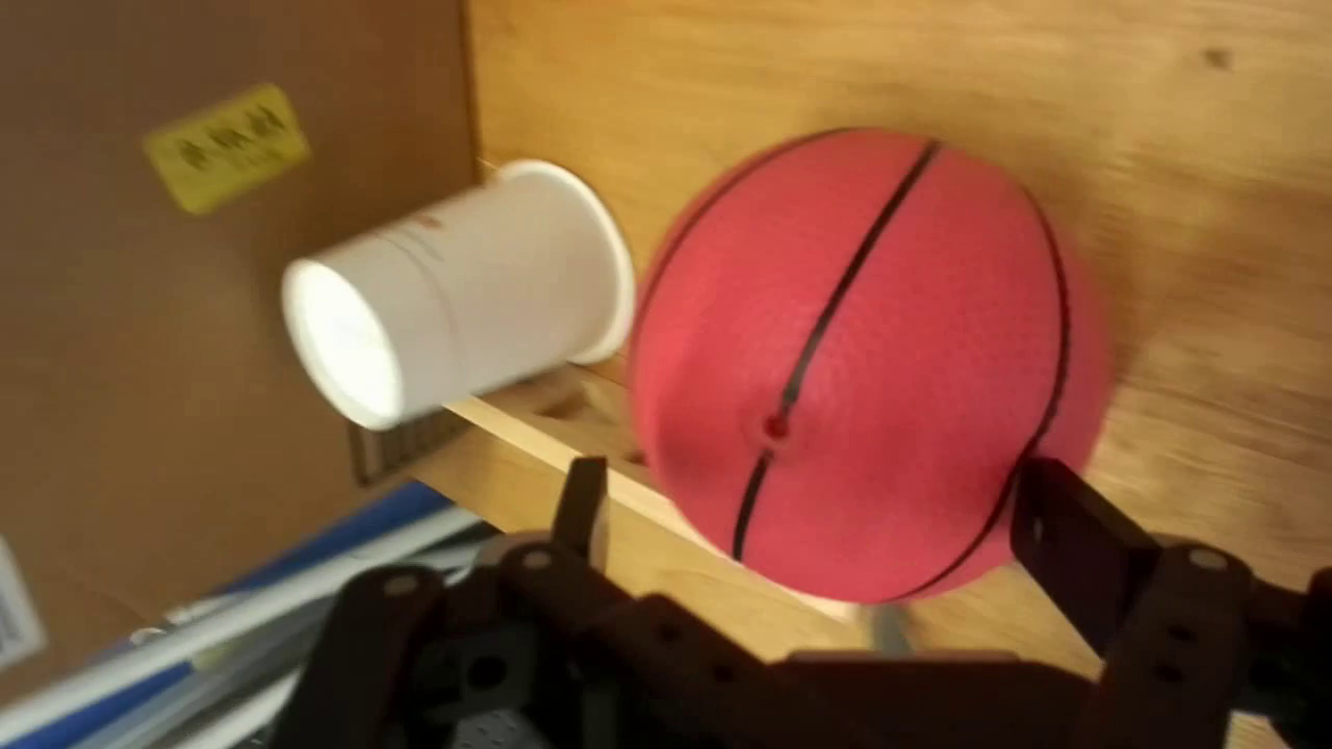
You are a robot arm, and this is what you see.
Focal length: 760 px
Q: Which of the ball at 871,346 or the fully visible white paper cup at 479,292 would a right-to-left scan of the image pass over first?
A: The ball.
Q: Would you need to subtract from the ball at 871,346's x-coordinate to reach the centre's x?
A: Yes.
